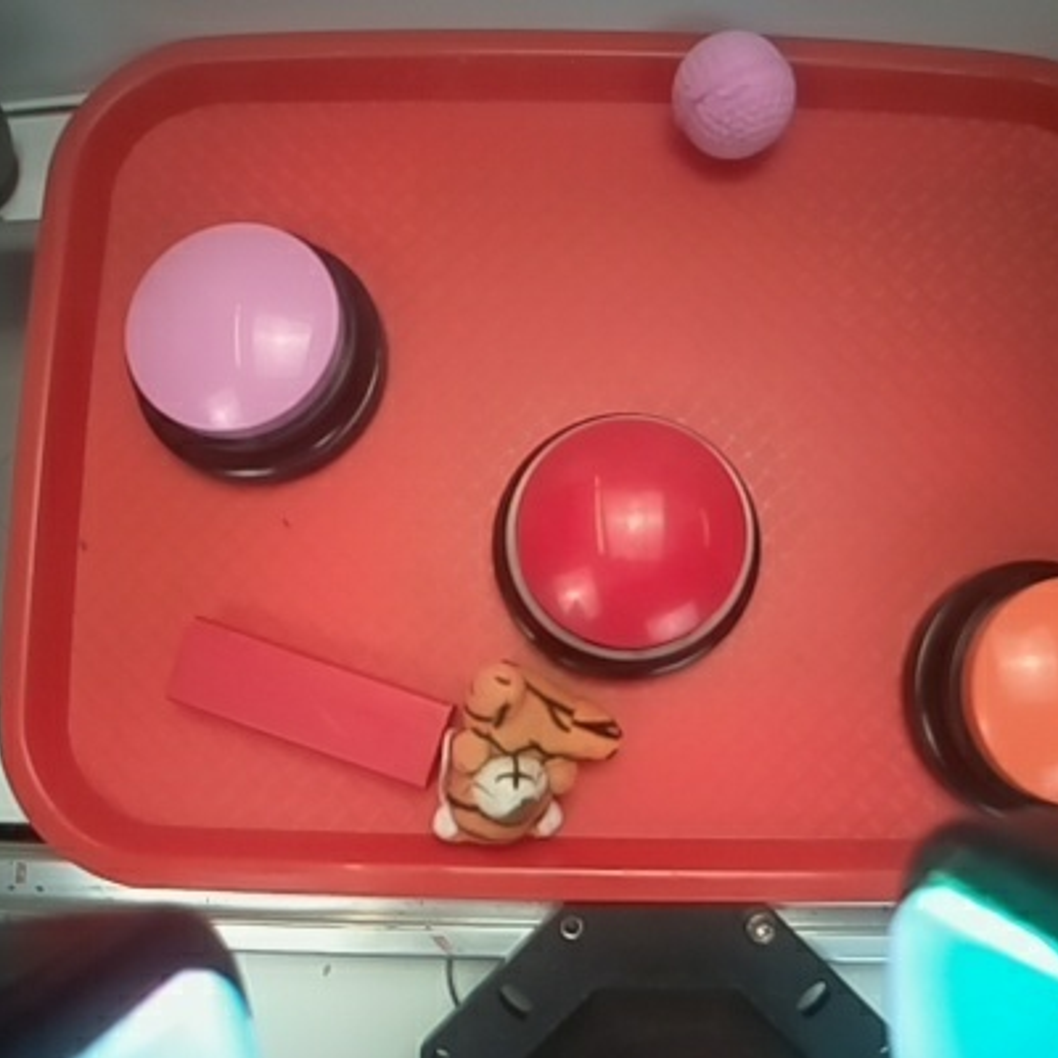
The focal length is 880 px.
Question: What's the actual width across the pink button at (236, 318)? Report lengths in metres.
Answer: around 0.068 m

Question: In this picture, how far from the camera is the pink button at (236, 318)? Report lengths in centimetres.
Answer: around 26.7 cm

